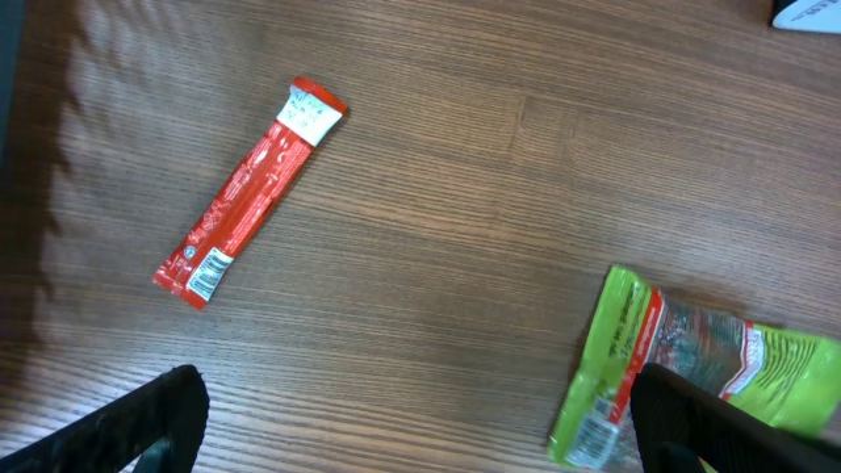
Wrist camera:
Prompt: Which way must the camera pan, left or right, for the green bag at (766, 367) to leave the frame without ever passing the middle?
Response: left

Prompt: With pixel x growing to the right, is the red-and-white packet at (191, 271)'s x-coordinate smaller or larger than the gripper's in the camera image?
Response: smaller

